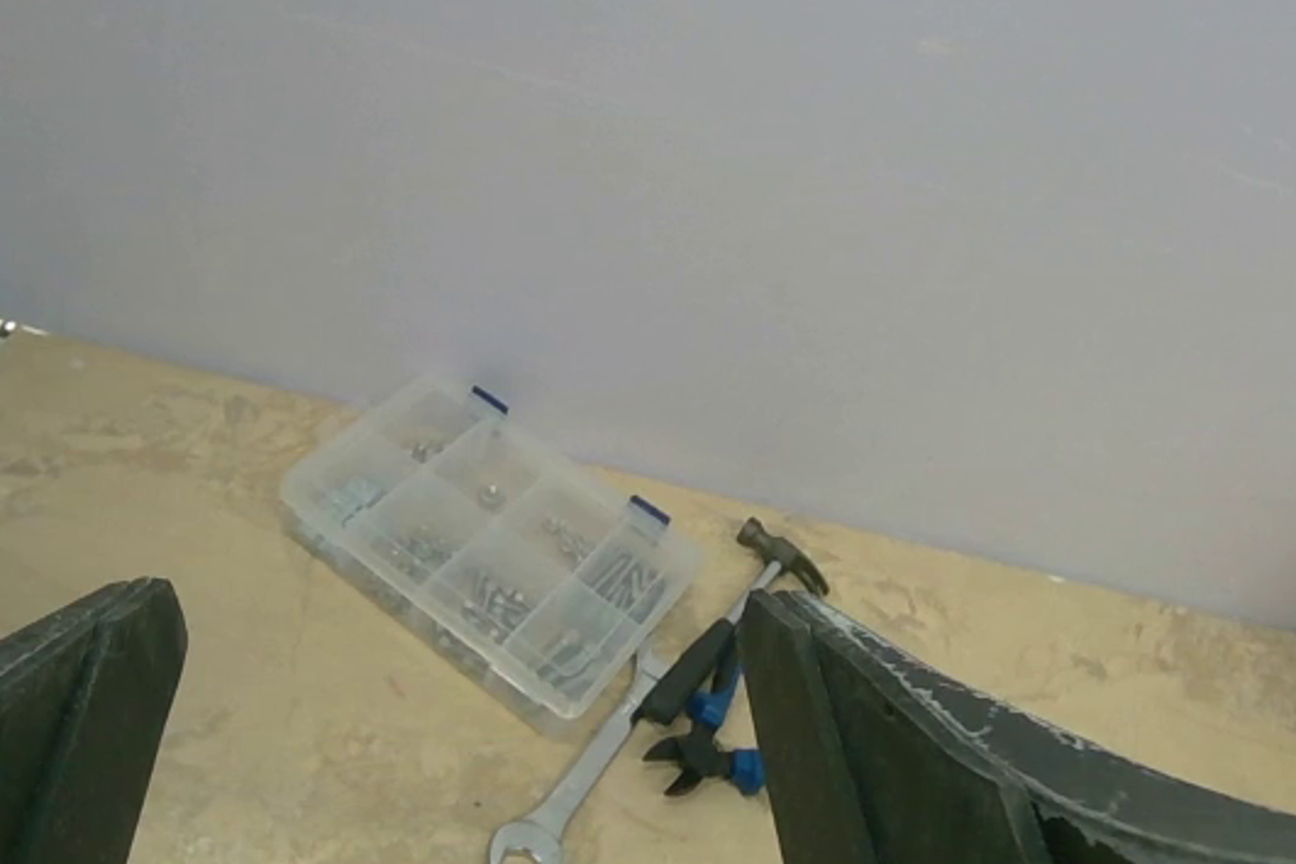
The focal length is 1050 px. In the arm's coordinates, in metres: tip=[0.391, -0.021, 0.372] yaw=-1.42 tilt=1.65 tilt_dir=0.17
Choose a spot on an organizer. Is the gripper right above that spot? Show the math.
Organizer: at (523, 565)
Where the gripper would land: below the picture
Error right in the picture ≈ 0.081 m
Error up in the picture ≈ 0.270 m
Picture right, in the arm's axes = (cos(yaw), sin(yaw)) = (cos(-1.42), sin(-1.42)) = (0.150, -0.989)
Picture up, in the arm's axes = (-sin(yaw), cos(yaw)) = (0.989, 0.150)
Move = error right * picture right + error up * picture up = 0.081 * (0.150, -0.989) + 0.270 * (0.989, 0.150) = (0.279, -0.040) m
New position = tip + move = (0.391, -0.021) + (0.279, -0.040) = (0.670, -0.061) m
Length of the move = sqrt(0.279^2 + (-0.040)^2) = 0.282 m
Lined up (within 0.02 m)? 0.282 >= 0.02, so no
